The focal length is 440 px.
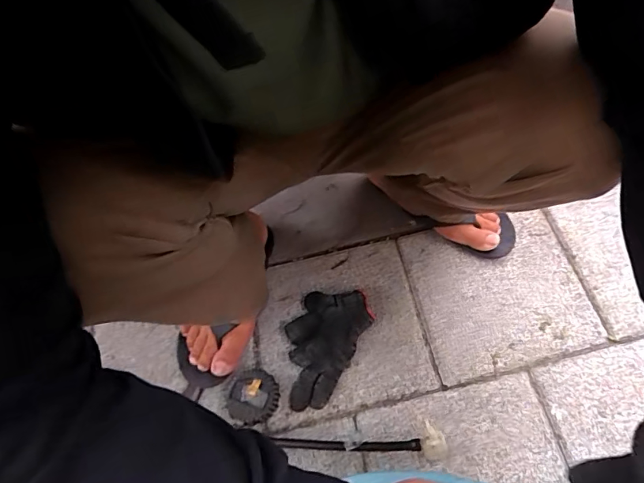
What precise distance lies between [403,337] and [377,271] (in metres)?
0.113

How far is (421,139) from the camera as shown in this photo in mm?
403

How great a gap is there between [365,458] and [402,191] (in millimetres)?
377

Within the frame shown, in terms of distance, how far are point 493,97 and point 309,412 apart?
47.0cm

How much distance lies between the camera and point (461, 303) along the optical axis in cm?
65.2

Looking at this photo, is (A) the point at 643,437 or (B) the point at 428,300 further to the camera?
(B) the point at 428,300

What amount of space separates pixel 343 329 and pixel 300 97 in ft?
1.275

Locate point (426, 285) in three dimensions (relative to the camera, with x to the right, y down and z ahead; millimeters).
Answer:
(163, 68, 672)

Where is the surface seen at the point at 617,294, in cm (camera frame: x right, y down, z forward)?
(43.3, 7.8, 61.4)

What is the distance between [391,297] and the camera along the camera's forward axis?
2.211 feet

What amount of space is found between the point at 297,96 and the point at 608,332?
1.819 ft

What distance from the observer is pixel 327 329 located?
645mm

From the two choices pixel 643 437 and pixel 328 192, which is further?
pixel 328 192

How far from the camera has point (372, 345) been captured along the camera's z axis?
639 millimetres

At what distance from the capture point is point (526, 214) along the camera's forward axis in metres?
0.699

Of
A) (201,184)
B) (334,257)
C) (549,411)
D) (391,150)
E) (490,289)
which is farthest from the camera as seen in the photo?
(334,257)

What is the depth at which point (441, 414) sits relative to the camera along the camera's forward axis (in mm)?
584

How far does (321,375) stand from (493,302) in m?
0.276

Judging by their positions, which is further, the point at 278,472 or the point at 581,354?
the point at 581,354

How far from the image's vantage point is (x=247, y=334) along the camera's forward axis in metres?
0.659

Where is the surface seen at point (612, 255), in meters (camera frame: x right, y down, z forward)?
(0.446, 0.022, 0.642)

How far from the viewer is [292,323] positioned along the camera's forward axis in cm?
65.6

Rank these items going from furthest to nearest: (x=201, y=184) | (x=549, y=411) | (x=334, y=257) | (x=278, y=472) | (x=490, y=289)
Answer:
(x=334, y=257) > (x=490, y=289) > (x=549, y=411) > (x=201, y=184) > (x=278, y=472)
